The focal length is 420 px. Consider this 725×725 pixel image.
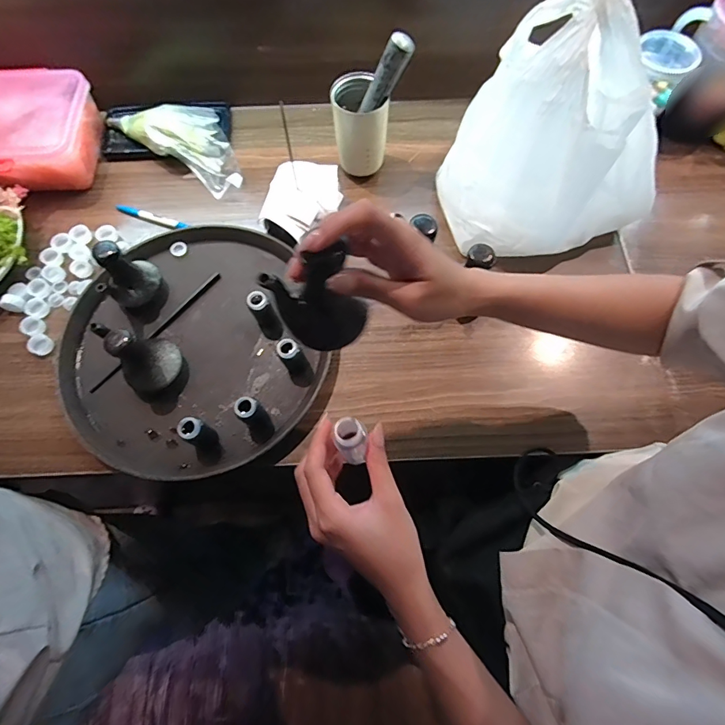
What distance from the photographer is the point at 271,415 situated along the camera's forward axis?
1.729ft

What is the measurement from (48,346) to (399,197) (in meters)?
0.528

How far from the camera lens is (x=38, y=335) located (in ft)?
1.831

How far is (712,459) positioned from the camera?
24.4 centimetres

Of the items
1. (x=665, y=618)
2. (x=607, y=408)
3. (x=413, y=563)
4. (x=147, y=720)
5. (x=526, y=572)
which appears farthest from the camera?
(x=147, y=720)

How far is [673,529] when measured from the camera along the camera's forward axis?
25.5cm

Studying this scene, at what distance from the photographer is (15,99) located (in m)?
0.603

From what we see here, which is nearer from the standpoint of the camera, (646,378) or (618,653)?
(618,653)

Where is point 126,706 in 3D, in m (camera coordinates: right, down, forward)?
(-0.618, 0.902, 1.109)

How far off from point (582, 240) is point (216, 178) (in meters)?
0.540

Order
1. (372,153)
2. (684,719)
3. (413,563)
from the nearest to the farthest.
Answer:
(684,719)
(413,563)
(372,153)

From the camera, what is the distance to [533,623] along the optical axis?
0.377 metres

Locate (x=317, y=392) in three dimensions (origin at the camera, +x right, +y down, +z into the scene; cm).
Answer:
(-5.6, 3.8, 52.8)

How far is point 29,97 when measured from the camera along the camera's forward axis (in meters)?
0.601

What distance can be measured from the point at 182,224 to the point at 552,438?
0.585m

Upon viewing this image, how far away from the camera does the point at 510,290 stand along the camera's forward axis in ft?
1.107

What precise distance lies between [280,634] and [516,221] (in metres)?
1.186

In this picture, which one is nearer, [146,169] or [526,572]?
[526,572]

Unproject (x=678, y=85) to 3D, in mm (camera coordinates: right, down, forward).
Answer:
(456, -401, 611)

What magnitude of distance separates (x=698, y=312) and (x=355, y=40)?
56.8 cm

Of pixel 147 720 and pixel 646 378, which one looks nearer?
pixel 646 378

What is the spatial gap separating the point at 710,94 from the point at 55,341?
984 millimetres

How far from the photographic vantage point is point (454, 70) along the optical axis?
66.5cm
